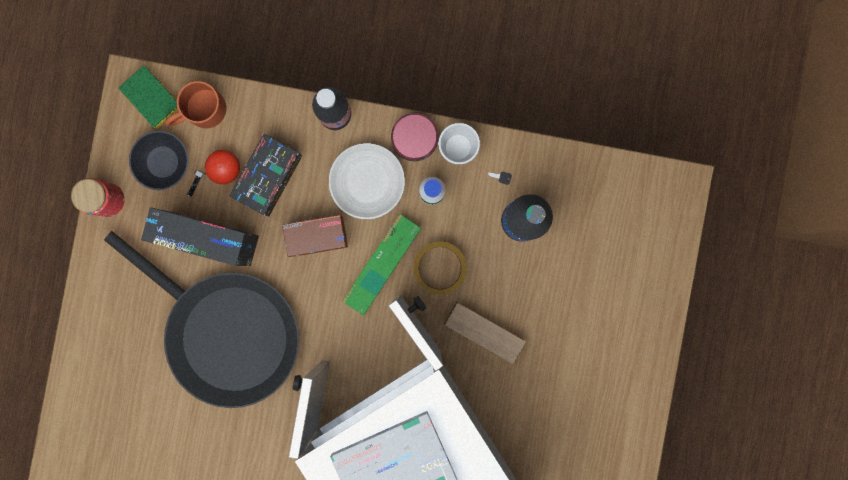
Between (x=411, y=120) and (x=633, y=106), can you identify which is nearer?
(x=411, y=120)

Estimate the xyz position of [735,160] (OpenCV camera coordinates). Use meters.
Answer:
(0.753, -0.192, 3.256)

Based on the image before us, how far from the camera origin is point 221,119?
95.48 inches

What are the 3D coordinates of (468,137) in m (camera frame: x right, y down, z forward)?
(0.080, -0.184, 2.418)

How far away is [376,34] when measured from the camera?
326.1 cm

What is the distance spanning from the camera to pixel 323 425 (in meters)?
2.428

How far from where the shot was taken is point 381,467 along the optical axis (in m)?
2.001

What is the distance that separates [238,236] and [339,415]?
40.6 cm

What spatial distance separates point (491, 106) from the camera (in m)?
3.258

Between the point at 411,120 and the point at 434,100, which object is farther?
the point at 434,100

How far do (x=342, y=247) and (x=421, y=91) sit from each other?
99.0 centimetres

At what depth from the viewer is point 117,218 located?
2.435 meters

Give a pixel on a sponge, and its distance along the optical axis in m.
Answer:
(149, 96), 2.410 m

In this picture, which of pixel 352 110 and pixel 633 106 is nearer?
pixel 352 110

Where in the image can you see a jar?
(97, 197)

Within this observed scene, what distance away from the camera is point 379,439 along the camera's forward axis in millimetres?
2001

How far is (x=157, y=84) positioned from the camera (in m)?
2.410

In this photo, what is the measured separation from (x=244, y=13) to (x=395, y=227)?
3.555 feet

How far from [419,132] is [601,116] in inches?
38.05
